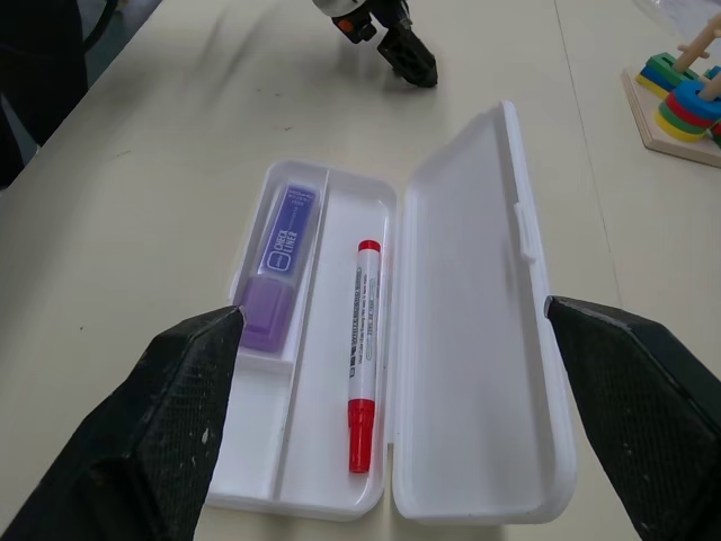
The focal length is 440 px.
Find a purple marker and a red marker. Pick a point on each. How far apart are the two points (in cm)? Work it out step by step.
Purple marker: at (272, 286), depth ≈ 22.9 cm
Red marker: at (362, 399), depth ≈ 21.3 cm
Offset in the image plane ≈ 7.1 cm
Depth offset = 22.9 − 21.3 = 1.6 cm
Distance = √(offset in the image plane² + depth offset²) = √(7.1² + 1.6²) = 7.3 cm
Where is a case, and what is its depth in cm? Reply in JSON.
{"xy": [471, 402], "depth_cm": 17.4}
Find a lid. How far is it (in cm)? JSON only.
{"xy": [487, 453], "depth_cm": 15.7}
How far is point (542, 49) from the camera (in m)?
0.463
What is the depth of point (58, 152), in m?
0.263
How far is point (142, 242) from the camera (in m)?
0.243
